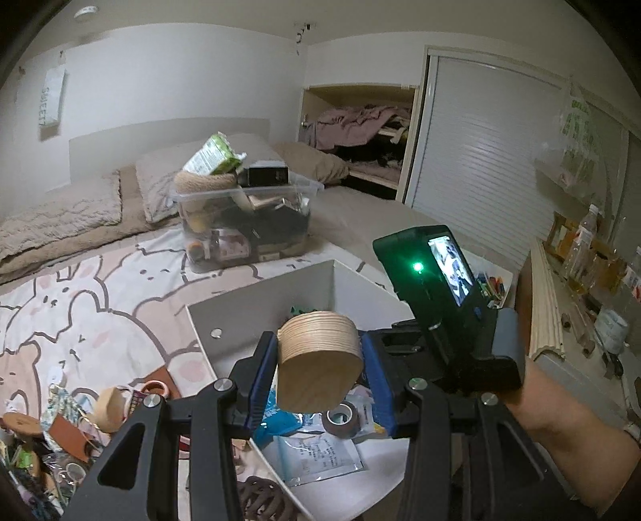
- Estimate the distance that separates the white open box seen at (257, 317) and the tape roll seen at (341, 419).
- 205 mm.
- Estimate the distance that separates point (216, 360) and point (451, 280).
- 360 mm.
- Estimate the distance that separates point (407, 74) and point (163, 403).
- 1330 mm.
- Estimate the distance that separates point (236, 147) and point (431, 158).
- 910 mm.
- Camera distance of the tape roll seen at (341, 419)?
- 268 mm.
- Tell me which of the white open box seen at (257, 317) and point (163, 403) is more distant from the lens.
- The white open box seen at (257, 317).
